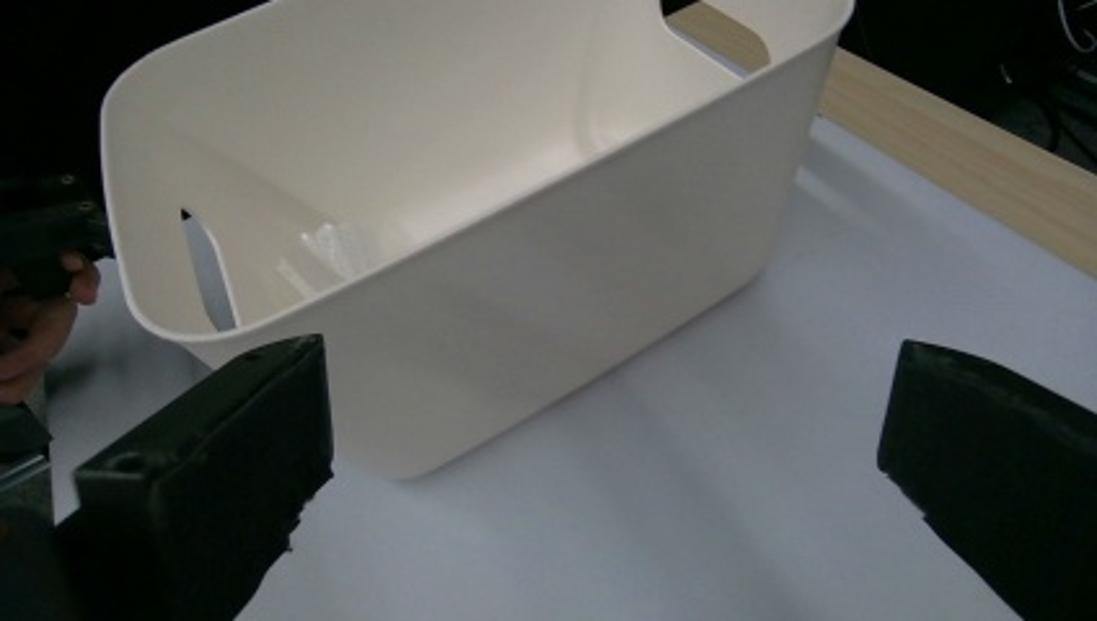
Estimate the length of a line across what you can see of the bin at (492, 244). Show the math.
Physical size ≈ 26.1 cm
Opposite edges: (115, 239), (774, 239)
Size in the image = 774 - 115 = 659 px
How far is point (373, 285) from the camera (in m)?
0.155
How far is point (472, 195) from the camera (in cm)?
36.4
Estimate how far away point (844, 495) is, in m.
0.236
